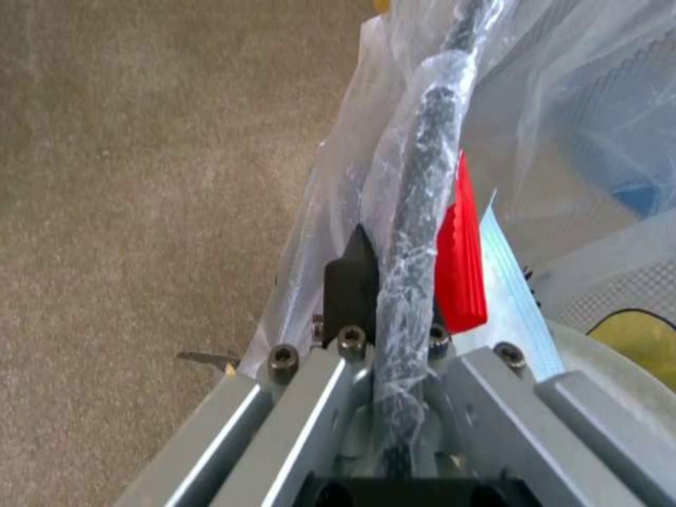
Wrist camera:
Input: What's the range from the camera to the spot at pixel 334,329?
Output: About 11.5 cm.
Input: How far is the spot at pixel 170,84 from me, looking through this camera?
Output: I'd estimate 49.3 cm.
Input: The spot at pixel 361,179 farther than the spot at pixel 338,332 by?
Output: Roughly 2.4 cm farther from the camera.
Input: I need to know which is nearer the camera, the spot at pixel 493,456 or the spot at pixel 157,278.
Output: The spot at pixel 493,456 is the nearer one.
